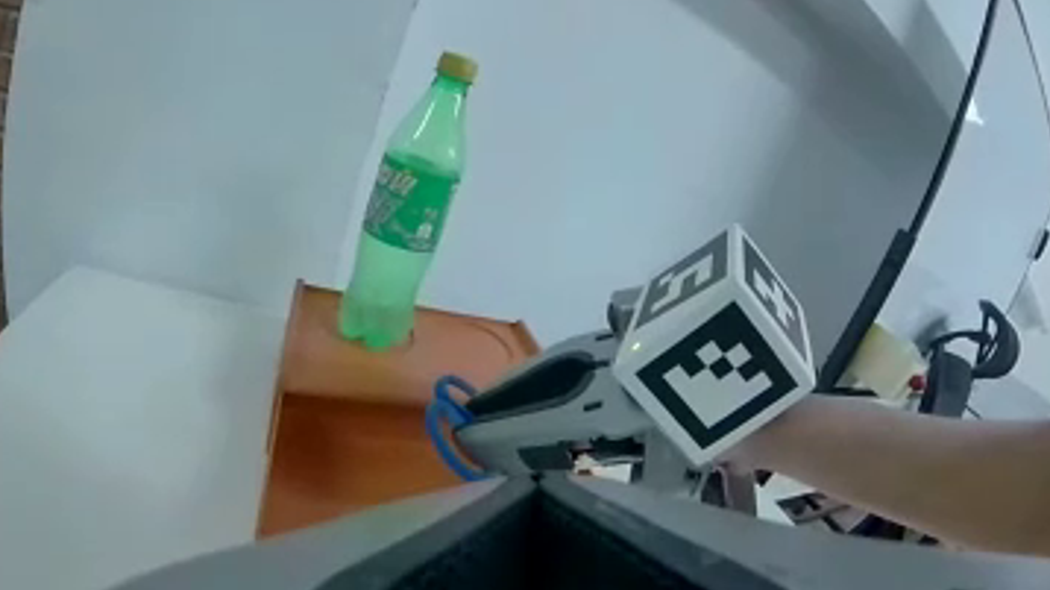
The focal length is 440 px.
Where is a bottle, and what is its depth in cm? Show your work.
Position in the image: (406, 221)
Edges: (370, 188), (446, 211)
Size in pixels = √((446 − 370)² + (211 − 188)²) = 79 px
Physical size ≈ 5.9 cm
Depth = focal length × physical size ÷ size in pixels = 440 × 5.9 ÷ 79 = 32.9 cm
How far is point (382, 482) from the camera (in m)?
0.305
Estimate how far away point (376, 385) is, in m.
0.319
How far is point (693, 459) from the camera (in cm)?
17.9
